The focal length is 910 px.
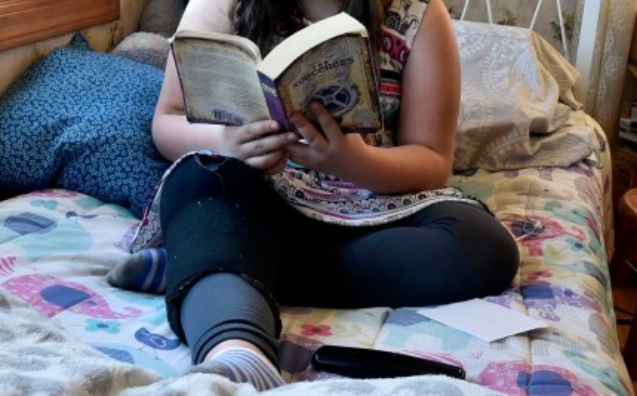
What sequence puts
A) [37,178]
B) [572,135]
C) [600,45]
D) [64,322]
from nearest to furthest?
[64,322]
[37,178]
[572,135]
[600,45]

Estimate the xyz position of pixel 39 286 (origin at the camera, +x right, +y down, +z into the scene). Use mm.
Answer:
(-369, 117, 1209)

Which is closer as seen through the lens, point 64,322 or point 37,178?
point 64,322

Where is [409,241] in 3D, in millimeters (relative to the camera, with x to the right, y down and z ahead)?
(126, 59, 1250)

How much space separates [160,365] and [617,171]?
1.88m

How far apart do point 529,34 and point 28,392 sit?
159 centimetres

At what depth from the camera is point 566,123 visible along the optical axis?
2.02m

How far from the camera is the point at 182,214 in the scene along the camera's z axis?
124 centimetres

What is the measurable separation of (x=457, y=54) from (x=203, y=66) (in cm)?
51

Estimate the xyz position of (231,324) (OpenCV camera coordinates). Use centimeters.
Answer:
(-10, 14, 104)

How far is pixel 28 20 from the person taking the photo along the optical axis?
1677 mm

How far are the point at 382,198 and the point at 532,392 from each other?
1.34ft

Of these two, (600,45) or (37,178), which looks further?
(600,45)

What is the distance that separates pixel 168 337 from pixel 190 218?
17cm

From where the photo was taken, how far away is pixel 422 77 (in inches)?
55.7

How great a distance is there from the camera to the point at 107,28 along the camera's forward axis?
6.67 feet

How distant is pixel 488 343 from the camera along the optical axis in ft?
3.74

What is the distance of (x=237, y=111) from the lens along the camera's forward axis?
117 centimetres

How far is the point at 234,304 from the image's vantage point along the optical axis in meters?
1.07

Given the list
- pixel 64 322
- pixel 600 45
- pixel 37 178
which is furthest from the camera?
pixel 600 45

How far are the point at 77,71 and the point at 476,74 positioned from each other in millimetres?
867

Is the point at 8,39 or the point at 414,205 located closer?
the point at 414,205

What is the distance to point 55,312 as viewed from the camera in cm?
116
